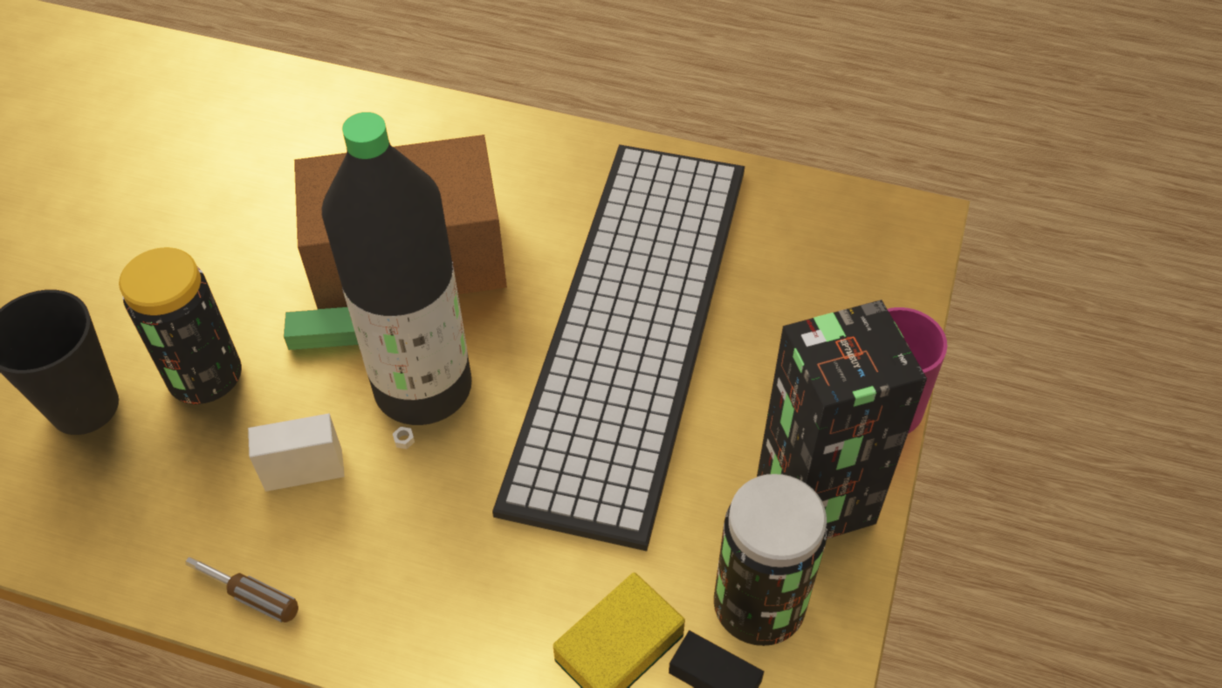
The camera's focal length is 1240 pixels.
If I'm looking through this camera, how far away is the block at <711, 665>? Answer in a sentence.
The scene depth at the block at <711, 665> is 92.1cm.
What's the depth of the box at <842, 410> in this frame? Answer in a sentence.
The camera is separated from the box at <842, 410> by 84.3cm.
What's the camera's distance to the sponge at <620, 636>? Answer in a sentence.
Relative to the camera, the sponge at <620, 636> sits at a depth of 92.5cm.
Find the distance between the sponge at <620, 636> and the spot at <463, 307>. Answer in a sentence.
From the sponge at <620, 636> to the spot at <463, 307> it is 36.8cm.
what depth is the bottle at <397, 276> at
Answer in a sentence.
Measured from the camera, the bottle at <397, 276> is 91.3cm away.
